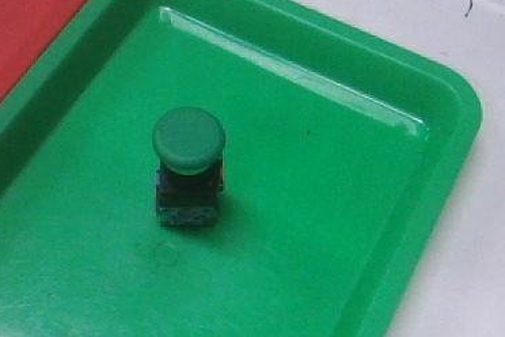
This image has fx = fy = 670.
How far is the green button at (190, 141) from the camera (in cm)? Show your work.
True size ≈ 3.6 cm
Opposite edges: (154, 141), (224, 141)
Apparent size = 224 − 154 = 70 px
Depth = focal length × true size ÷ apparent size = 670 × 3.6 ÷ 70 = 34.5 cm
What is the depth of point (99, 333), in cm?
36.9
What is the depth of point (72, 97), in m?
0.435
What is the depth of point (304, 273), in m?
0.390
